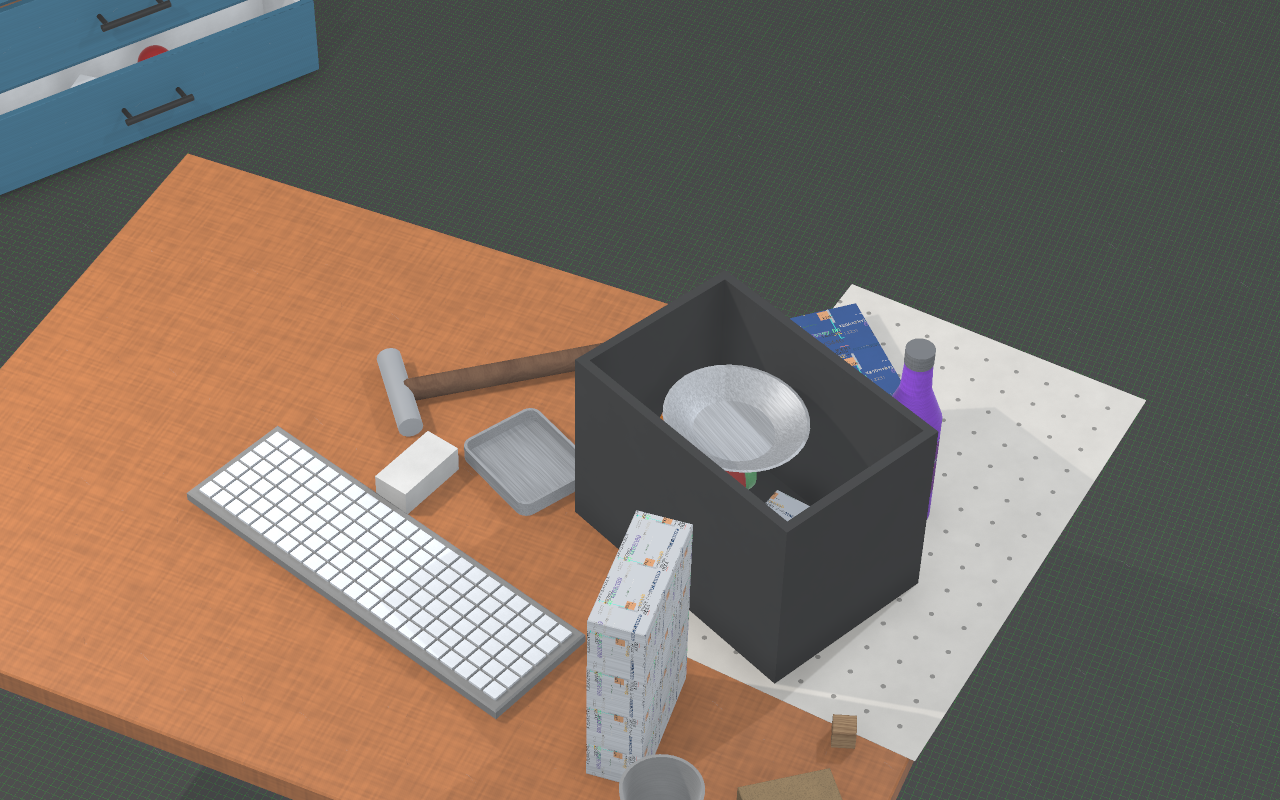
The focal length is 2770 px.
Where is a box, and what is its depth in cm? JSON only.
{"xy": [638, 644], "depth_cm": 246.7}
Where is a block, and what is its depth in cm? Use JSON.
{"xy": [417, 472], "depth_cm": 285.6}
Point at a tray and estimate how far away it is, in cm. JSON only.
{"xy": [524, 461], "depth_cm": 290.8}
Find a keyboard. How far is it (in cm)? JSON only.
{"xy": [388, 571], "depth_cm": 277.9}
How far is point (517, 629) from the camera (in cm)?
272.8
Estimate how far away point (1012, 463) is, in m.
2.922
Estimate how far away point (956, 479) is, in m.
2.904
